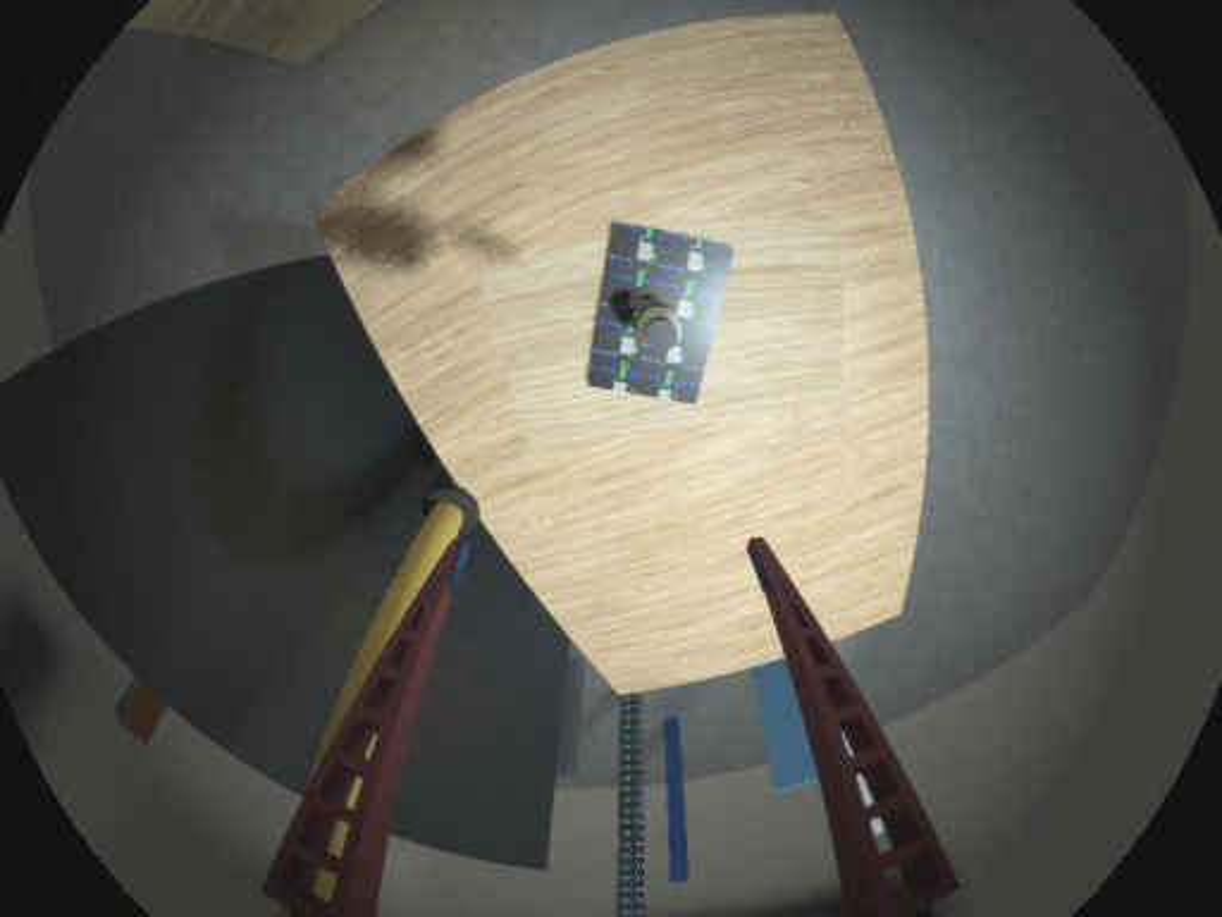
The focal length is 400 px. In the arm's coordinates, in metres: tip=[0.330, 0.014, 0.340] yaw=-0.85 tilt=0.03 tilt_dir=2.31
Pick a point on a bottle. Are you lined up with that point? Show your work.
Bottle: at (657, 325)
Going straight down, the gripper lands at: (617, 322)
Offset right in the picture ≈ 0.037 m
Offset up in the picture ≈ 0.016 m
Picture right, in the arm's axes = (cos(yaw), sin(yaw)) = (cos(-0.85), sin(-0.85)) = (0.660, -0.751)
Picture up, in the arm's axes = (-sin(yaw), cos(yaw)) = (0.751, 0.660)
Move = offset right * picture right + offset up * picture up = 0.037 * (0.660, -0.751) + 0.016 * (0.751, 0.660) = (0.036, -0.017) m
Goal = tip + move = (0.330, 0.014) + (0.036, -0.017) = (0.366, -0.003) m
Distance to move = sqrt(0.036^2 + (-0.017)^2) = 0.040 m
Lined up (within 0.02 m)? 0.040 >= 0.02, so no
